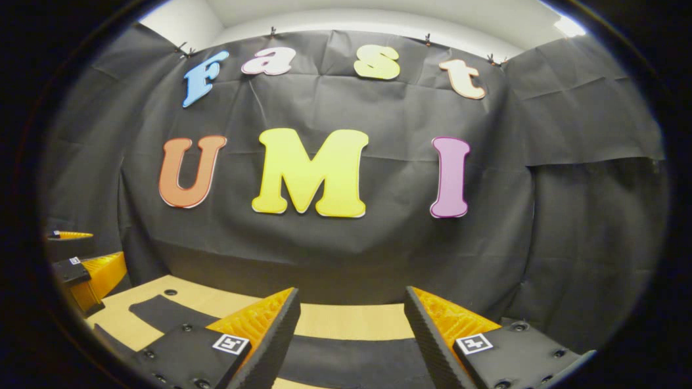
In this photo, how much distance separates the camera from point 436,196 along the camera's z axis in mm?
663

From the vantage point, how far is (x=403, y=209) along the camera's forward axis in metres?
0.643

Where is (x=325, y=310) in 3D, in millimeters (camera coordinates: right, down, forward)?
(-71, 434, 598)

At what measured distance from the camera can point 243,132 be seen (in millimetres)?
644

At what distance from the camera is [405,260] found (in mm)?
649

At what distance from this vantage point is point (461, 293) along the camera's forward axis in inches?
25.96

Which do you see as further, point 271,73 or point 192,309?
point 271,73

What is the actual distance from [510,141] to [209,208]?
1.209 m

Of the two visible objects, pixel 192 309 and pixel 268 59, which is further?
pixel 268 59

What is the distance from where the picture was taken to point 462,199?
679 mm

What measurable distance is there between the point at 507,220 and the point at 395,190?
0.517 metres

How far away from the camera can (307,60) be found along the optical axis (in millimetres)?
724

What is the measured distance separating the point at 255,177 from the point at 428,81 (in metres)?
0.824

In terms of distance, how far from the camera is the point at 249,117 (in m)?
0.650

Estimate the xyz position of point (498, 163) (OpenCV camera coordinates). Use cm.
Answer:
(62.8, -15.7, 69.8)

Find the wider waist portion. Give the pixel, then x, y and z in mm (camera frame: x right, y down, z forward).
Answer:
[351, 364], at (9, 418, 315)

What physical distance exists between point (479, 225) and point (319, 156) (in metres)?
0.656
